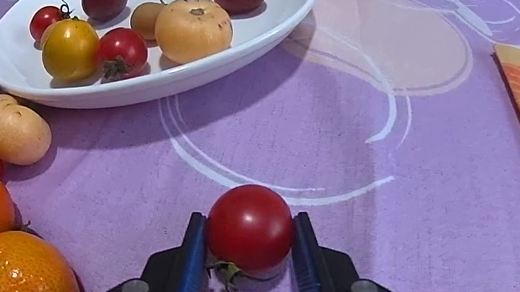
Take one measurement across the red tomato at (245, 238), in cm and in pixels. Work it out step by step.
Actual size ≈ 3.0 cm
Edge pixels: (232, 266), (270, 189)
Size in the image = √((270 - 232)² + (266 - 189)²) = 86 px
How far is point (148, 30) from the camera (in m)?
0.211
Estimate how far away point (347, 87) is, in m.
0.199
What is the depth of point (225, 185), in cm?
15.8
